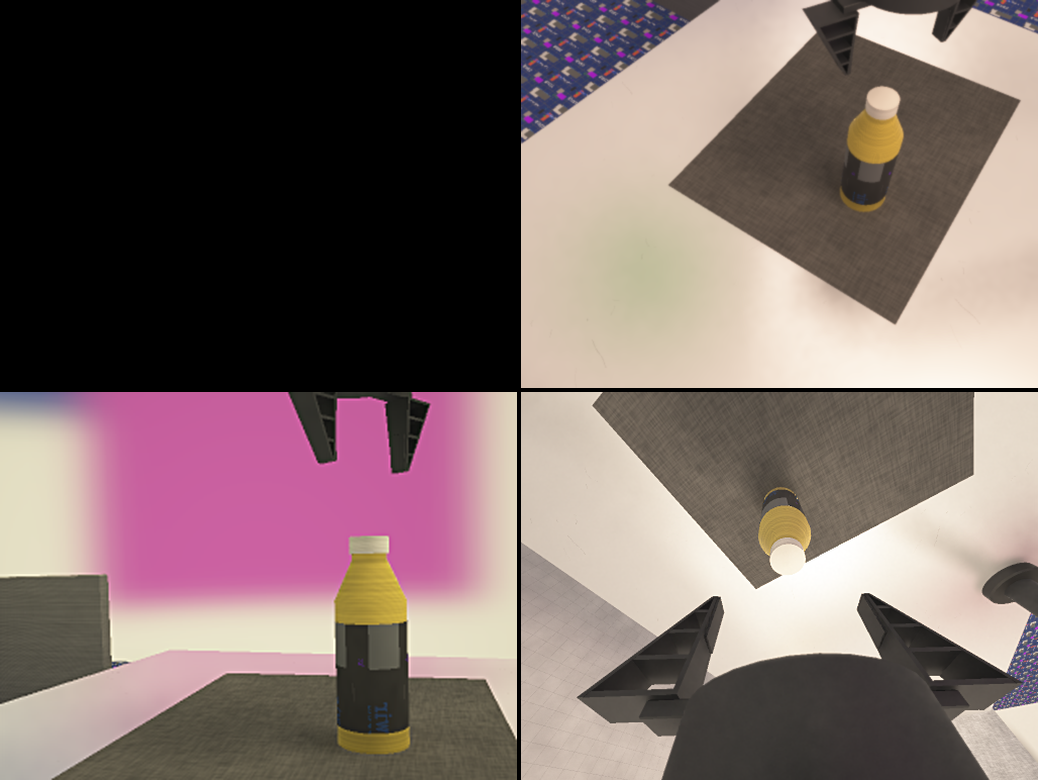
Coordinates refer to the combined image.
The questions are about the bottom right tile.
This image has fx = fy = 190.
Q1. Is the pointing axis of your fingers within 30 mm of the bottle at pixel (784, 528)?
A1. yes

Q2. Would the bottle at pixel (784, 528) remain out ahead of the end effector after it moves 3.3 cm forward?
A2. yes

